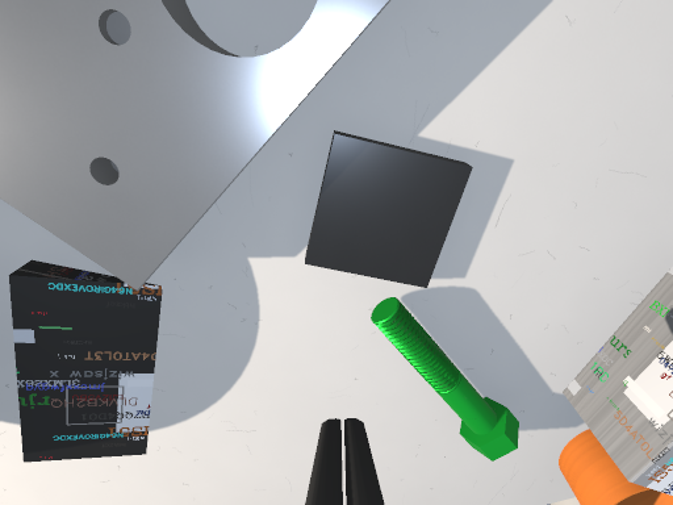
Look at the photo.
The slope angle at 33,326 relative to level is 14 degrees.
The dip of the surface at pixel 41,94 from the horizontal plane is 0 degrees.
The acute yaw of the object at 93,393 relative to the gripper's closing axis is 74 degrees.
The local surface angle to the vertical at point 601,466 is 1 degree.
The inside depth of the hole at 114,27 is 0.5 cm.
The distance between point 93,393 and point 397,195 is 17.9 cm.
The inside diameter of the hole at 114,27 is 0.9 cm.
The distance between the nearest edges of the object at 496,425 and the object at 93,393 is 9.7 cm.
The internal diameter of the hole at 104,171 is 0.9 cm.
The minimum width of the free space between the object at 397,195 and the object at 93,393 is 6.8 cm.
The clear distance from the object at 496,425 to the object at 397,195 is 0.7 cm.
